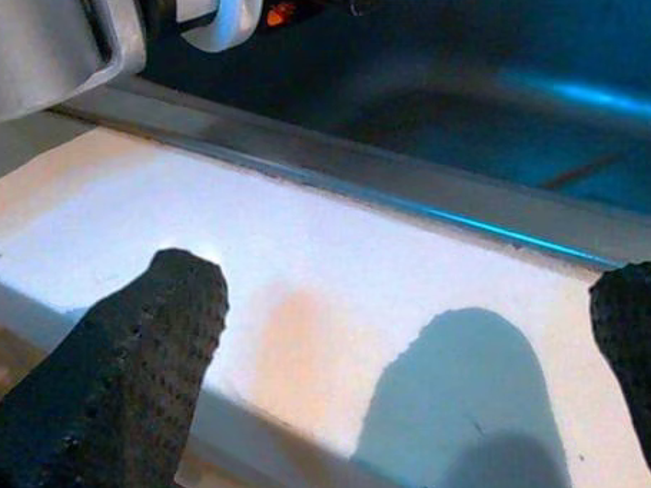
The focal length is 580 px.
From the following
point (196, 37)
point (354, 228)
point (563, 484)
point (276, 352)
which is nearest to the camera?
point (563, 484)

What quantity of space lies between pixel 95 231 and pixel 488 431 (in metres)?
0.118

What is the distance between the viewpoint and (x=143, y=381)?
7.2 cm

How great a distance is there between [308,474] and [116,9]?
0.121 metres

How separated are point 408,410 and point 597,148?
37.8cm

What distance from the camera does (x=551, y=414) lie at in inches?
4.22

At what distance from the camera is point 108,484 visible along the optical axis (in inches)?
2.56

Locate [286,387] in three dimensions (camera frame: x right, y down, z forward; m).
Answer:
(-0.008, 0.030, 0.121)

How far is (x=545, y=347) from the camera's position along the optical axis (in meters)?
0.117

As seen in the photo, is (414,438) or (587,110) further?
(587,110)

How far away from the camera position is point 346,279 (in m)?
0.138

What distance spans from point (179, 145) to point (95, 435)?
0.139 metres

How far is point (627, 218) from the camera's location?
0.453ft

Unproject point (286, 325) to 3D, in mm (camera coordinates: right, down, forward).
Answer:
(-9, 18, 132)

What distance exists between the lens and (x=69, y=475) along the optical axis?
0.059 metres

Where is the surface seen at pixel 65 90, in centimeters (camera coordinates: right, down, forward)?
(-6.6, -3.9, 15.0)

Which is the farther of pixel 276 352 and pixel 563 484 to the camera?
pixel 276 352

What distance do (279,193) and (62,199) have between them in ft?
0.219

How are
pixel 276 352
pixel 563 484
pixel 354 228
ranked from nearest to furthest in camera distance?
pixel 563 484 < pixel 276 352 < pixel 354 228

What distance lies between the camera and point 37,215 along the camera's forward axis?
0.571ft

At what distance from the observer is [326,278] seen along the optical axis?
140 mm

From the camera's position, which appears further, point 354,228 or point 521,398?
point 354,228

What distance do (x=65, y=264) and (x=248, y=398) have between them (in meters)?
0.069
